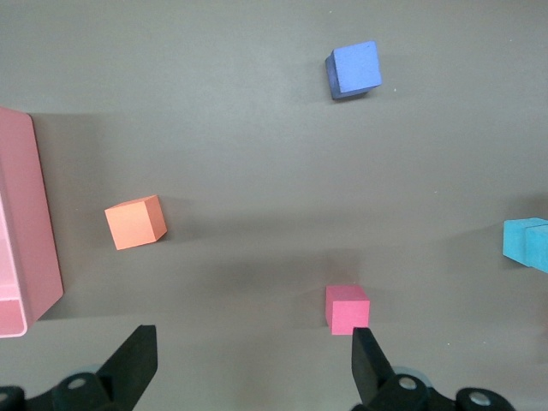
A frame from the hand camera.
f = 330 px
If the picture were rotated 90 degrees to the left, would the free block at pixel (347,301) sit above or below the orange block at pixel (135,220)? above
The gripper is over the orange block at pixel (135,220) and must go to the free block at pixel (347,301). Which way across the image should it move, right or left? right
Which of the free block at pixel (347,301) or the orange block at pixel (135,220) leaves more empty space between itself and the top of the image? the free block
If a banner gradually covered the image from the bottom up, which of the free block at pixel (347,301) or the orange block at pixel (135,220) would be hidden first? the free block
